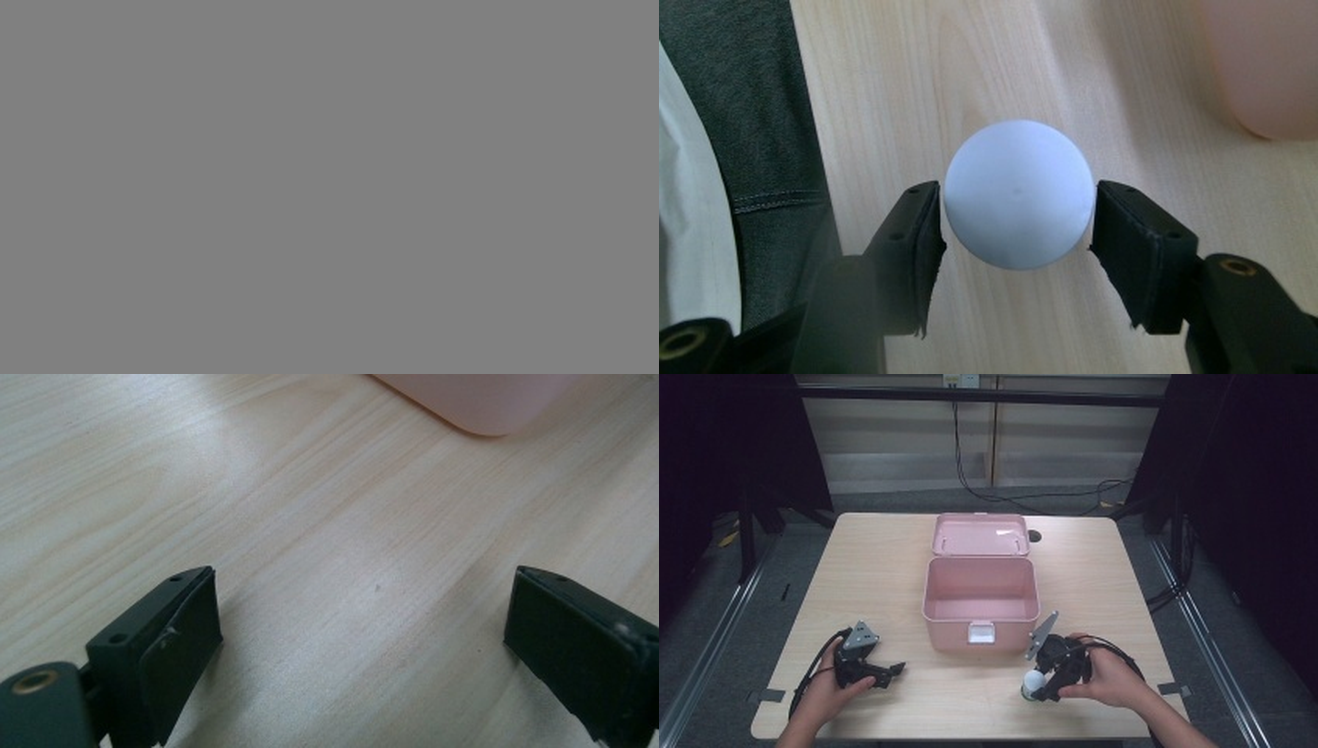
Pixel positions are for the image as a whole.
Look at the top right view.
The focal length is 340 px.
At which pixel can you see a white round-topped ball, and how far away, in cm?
(1017, 191), 8.2 cm

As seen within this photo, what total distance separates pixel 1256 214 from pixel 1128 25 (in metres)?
0.092

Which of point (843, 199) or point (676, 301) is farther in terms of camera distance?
point (676, 301)

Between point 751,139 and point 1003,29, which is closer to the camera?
point 1003,29

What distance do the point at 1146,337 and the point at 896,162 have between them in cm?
13.0

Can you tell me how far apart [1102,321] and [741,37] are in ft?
0.904

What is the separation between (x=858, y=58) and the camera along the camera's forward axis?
0.510 ft

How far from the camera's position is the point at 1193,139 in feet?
0.448

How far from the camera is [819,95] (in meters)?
0.157

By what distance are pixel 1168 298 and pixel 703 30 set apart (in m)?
0.299

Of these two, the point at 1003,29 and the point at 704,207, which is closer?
the point at 1003,29

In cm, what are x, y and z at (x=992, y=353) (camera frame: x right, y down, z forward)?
(0.2, 7.2, 14.6)

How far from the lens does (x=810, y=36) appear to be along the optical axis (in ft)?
0.519

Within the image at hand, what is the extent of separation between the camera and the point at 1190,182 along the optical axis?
0.448 ft

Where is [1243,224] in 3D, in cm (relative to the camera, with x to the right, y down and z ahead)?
(10.2, 1.5, 13.4)

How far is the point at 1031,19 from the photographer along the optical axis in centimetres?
14.6

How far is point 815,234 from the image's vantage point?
0.254 meters

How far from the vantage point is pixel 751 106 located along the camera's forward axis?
229mm
